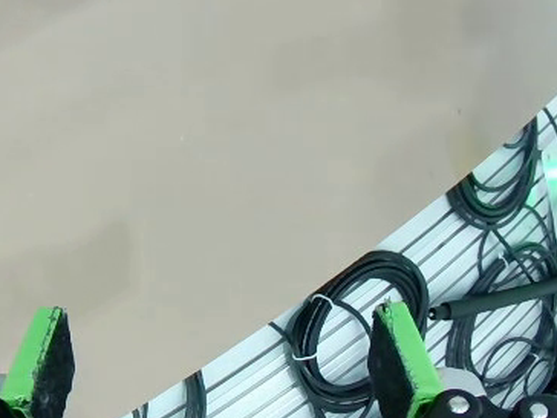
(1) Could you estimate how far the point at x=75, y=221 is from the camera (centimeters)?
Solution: Approx. 30.0 cm
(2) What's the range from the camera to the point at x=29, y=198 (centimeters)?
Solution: Approx. 28.5 cm
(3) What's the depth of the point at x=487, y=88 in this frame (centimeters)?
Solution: Approx. 43.0 cm
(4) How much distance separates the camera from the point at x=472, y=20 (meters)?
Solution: Approx. 0.411 m
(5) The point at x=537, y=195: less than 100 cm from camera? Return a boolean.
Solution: True
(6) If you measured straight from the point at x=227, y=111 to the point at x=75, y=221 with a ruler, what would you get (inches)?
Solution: Approx. 4.4 in
